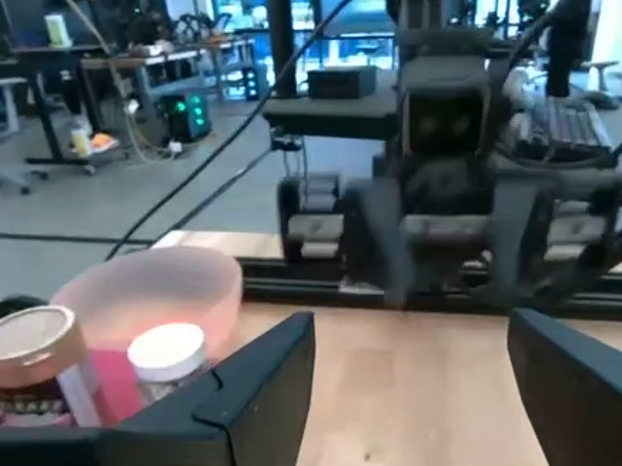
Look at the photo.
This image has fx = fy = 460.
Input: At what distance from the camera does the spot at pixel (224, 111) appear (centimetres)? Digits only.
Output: 529
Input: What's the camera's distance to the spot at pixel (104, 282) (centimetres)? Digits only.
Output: 50
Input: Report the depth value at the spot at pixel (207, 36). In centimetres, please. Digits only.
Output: 496
